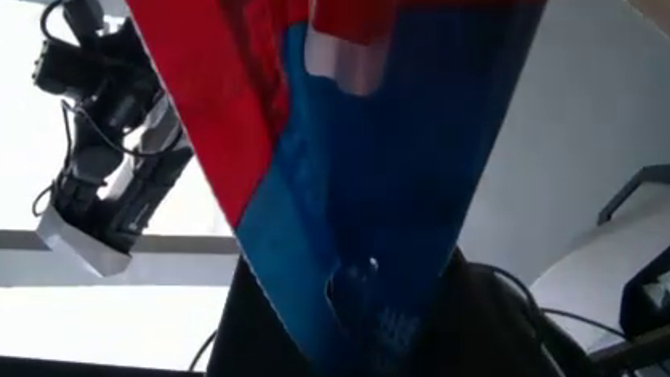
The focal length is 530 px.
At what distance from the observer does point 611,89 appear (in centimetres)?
126.5

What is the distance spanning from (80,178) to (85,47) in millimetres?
163

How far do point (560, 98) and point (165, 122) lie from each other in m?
1.12

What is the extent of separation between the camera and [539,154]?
1.43 m

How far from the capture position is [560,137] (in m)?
1.38

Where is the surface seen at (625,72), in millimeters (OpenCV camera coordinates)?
(656, -265, 1237)

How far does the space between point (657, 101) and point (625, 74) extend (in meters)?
0.10

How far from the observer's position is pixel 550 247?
1363 mm

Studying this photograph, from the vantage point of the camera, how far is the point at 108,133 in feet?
1.85

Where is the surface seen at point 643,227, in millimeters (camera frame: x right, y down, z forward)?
(537, 65, 975)

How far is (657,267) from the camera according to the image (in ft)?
3.13

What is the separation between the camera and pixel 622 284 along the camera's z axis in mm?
986

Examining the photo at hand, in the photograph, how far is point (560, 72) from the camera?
4.532 feet

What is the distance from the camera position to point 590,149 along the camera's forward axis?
1.30 meters

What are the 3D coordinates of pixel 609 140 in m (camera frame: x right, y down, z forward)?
(0.629, -0.114, 1.264)
